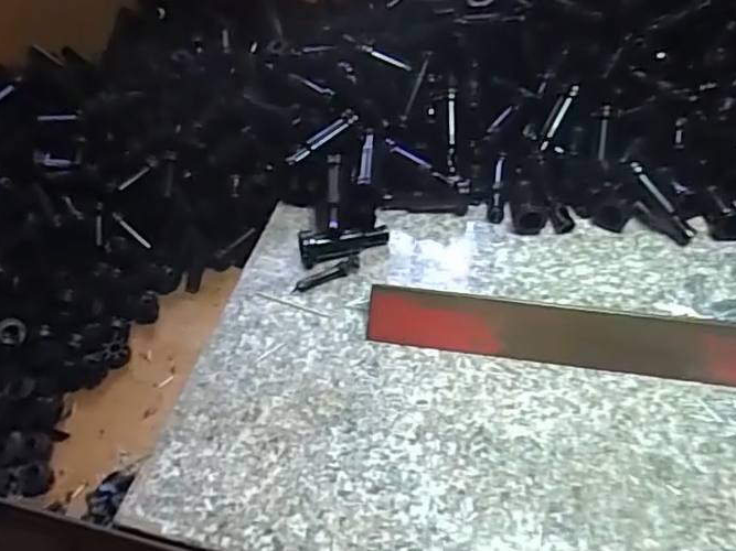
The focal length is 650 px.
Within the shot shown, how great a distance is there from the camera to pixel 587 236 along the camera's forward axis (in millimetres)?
492

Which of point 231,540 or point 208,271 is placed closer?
point 231,540

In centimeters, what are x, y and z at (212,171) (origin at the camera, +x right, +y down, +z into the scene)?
(-12.3, -8.2, 50.4)

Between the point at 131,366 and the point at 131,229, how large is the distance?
0.113 metres

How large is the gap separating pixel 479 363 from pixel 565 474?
83 mm

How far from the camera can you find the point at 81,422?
1.339 ft

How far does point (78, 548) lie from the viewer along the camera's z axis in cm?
89.9

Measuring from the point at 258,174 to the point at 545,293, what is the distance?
235mm

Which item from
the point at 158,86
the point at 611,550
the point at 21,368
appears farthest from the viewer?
the point at 158,86

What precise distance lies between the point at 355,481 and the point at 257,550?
63 millimetres

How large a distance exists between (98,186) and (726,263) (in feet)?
1.517

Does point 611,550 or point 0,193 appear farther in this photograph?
point 0,193

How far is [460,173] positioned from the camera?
52.2cm

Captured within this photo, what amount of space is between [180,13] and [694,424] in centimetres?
63.3

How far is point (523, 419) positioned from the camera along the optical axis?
1.243 ft

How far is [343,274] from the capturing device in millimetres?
462

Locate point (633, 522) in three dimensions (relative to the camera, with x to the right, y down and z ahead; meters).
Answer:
(0.134, 0.125, 0.336)

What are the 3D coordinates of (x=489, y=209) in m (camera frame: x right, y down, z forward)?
(0.093, -0.050, 0.503)

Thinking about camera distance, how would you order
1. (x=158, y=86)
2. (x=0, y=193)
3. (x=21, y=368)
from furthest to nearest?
(x=158, y=86)
(x=0, y=193)
(x=21, y=368)

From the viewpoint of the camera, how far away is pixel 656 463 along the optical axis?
0.360 meters

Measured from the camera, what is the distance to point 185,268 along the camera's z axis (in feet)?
1.630

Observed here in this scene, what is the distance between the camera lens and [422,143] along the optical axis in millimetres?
530

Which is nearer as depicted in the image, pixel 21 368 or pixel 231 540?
pixel 231 540
